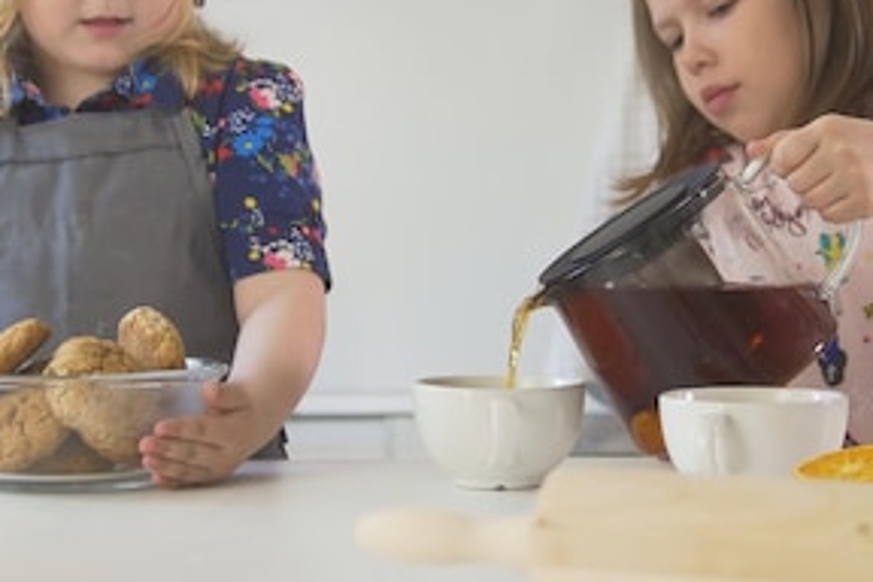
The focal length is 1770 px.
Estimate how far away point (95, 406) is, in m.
0.833
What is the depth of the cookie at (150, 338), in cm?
87.8
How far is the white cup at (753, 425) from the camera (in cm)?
75.2
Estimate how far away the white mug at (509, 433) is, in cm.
85.8
